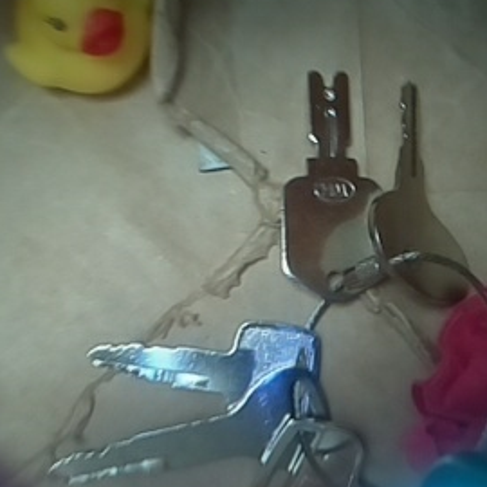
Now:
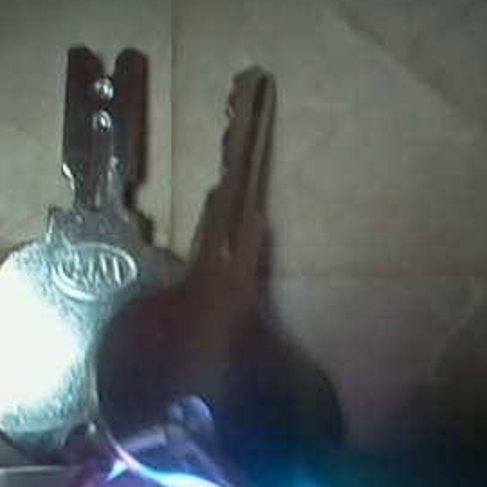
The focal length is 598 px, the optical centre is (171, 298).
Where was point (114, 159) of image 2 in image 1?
[336, 132]
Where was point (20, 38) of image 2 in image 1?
[275, 68]
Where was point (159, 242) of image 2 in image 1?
[362, 176]
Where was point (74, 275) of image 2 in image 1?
[324, 193]
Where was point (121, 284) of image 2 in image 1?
[348, 197]
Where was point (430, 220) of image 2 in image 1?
out of view
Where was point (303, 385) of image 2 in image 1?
[446, 248]
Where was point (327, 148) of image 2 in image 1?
[450, 123]
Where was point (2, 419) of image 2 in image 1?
[285, 273]
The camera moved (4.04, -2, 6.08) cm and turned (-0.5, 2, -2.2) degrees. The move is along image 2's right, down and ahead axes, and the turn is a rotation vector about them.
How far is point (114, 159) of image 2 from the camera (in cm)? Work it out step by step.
Match in image 1: (336, 132)
Lens distortion: small
Corrected for the turn = (336, 132) rotated by (0.5, -2, 2.2) degrees = (320, 134)
Shift in x = 320 - 114 = 206 px
Pixels from centre = 320 - 171 = 149 px
Depth = (focal length * move right - pixels from centre * move ahead) / shift = (598 * 4.04 - 149 * 6.08) / 206 = (2415.92 - 905.92) / 206 = 1510 / 206 = 7.3 cm
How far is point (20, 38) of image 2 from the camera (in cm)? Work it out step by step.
Match in image 1: (275, 68)
Lens distortion: too large to triangulate
Depth ≈ 7.5 cm
